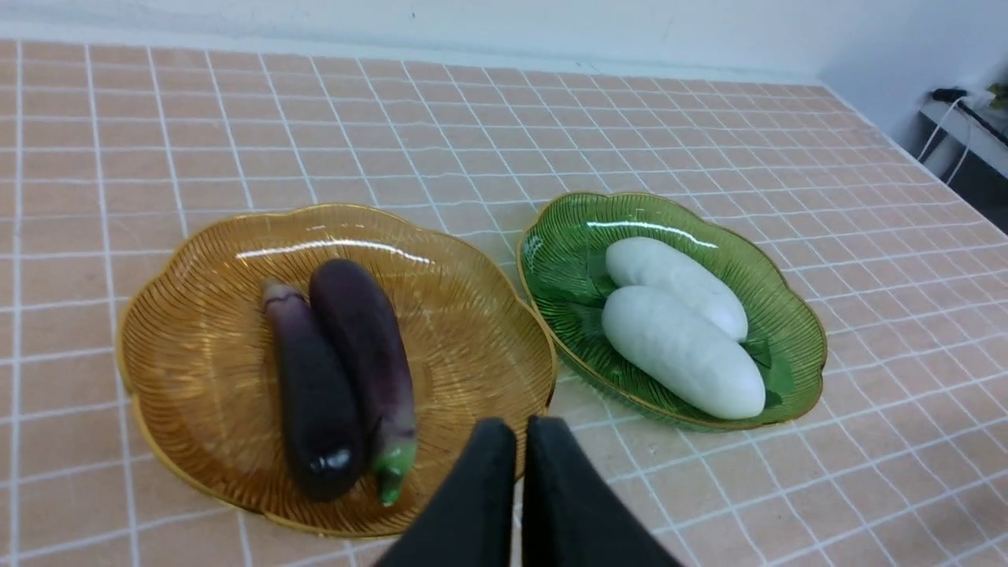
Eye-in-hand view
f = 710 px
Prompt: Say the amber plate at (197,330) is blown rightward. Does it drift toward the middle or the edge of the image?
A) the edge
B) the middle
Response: B

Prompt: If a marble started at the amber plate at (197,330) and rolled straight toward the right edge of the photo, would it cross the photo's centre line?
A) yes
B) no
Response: A

